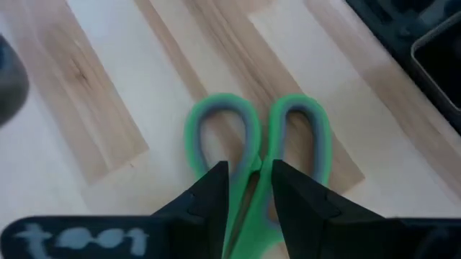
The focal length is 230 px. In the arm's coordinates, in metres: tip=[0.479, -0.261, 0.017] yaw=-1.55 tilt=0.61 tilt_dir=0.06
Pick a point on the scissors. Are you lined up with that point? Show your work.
Scissors: at (260, 234)
Spot straight below the gripper: (253, 173)
Error right in the image ≈ 0.002 m
Error up in the image ≈ -0.028 m
Image right, in the arm's axes = (cos(yaw), sin(yaw)) = (cos(-1.55), sin(-1.55)) = (0.021, -1.000)
Image up, in the arm's axes = (-sin(yaw), cos(yaw)) = (1.000, 0.021)
Move = error right * image right + error up * image up = 0.002 * (0.021, -1.000) + (-0.028) * (1.000, 0.021) = (-0.028, -0.003) m
Goal = tip + move = (0.479, -0.261) + (-0.028, -0.003) = (0.451, -0.264) m
Distance to move = sqrt((-0.028)^2 + (-0.003)^2) = 0.028 m
Lined up (within 0.02 m)? 0.028 >= 0.02, so no
